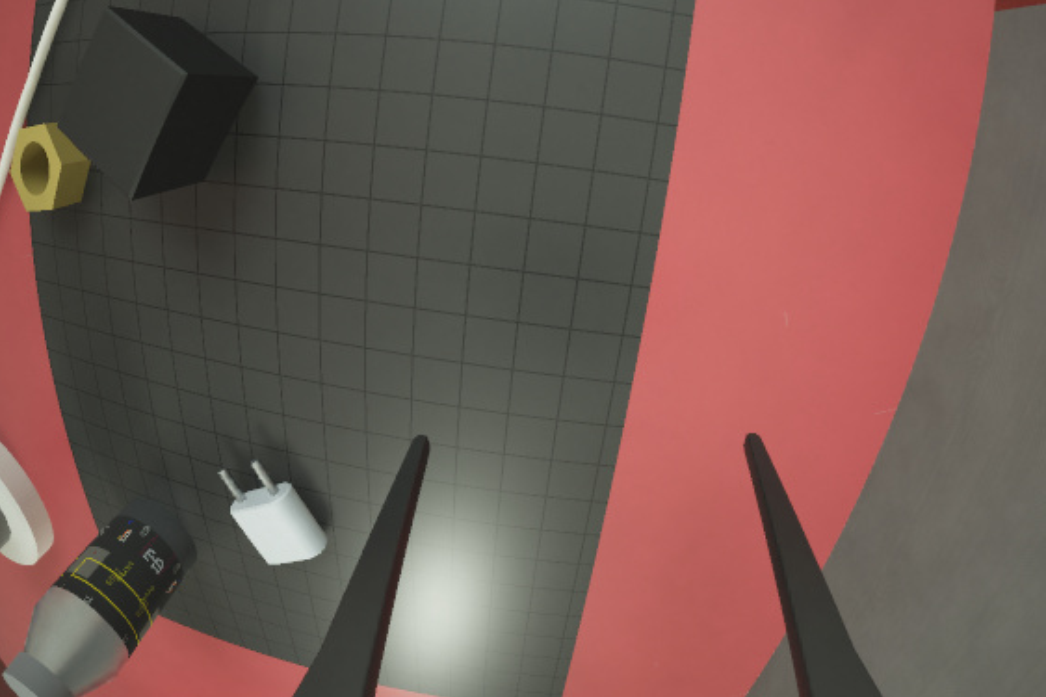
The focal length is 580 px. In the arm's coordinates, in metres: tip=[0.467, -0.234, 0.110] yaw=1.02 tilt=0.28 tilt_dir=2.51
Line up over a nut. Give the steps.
Nut: pixel (36, 168)
Going straight down, the gripper lands at: (582, 353)
Gap right in the image ≈ -0.213 m
Gap up in the image ≈ 0.074 m
Image right, in the arm's axes = (cos(yaw), sin(yaw)) = (cos(1.02), sin(1.02)) = (0.523, 0.852)
Image up, in the arm's axes = (-sin(yaw), cos(yaw)) = (-0.852, 0.523)
Move = gap right · image right + gap up · image up = -0.213 · (0.523, 0.852) + 0.074 · (-0.852, 0.523) = (-0.174, -0.143) m
Target = tip + move = (0.467, -0.234) + (-0.174, -0.143) = (0.293, -0.377) m
Length of the move = √((-0.174)² + (-0.143)²) = 0.225 m
Lined up before the move (within 0.02 m)? 0.225 ≥ 0.02, so no
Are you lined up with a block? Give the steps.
Block: pixel (153, 101)
Going straight down, the gripper lands at: (582, 353)
Gap right in the image ≈ -0.114 m
Gap up in the image ≈ 0.087 m
Image right, in the arm's axes = (cos(yaw), sin(yaw)) = (cos(1.02), sin(1.02)) = (0.523, 0.852)
Image up, in the arm's axes = (-sin(yaw), cos(yaw)) = (-0.852, 0.523)
Move = gap right · image right + gap up · image up = -0.114 · (0.523, 0.852) + 0.087 · (-0.852, 0.523) = (-0.134, -0.052) m
Target = tip + move = (0.467, -0.234) + (-0.134, -0.052) = (0.333, -0.286) m
Length of the move = √((-0.134)² + (-0.052)²) = 0.144 m
Lined up (within 0.02 m)? 0.144 ≥ 0.02, so no
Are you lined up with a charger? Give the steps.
Charger: pixel (275, 519)
Going straight down, the gripper lands at: (582, 353)
Gap right in the image ≈ -0.117 m
Gap up in the image ≈ -0.066 m
Image right, in the arm's axes = (cos(yaw), sin(yaw)) = (cos(1.02), sin(1.02)) = (0.523, 0.852)
Image up, in the arm's axes = (-sin(yaw), cos(yaw)) = (-0.852, 0.523)
Move = gap right · image right + gap up · image up = -0.117 · (0.523, 0.852) + (-0.066) · (-0.852, 0.523) = (-0.005, -0.134) m
Target = tip + move = (0.467, -0.234) + (-0.005, -0.134) = (0.462, -0.368) m
Length of the move = √((-0.005)² + (-0.134)²) = 0.134 m
Lined up (within 0.02 m)? 0.134 ≥ 0.02, so no
